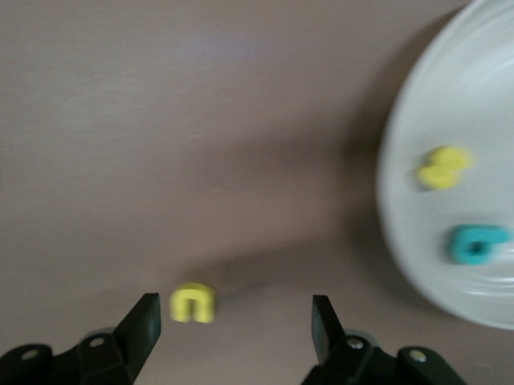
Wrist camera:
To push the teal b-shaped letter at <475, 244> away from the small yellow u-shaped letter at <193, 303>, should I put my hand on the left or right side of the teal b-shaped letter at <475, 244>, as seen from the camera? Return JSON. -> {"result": "left"}
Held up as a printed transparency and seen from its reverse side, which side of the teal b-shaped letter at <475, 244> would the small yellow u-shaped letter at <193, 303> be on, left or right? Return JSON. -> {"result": "right"}
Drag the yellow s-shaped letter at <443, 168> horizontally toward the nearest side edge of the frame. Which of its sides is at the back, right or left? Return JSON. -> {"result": "left"}
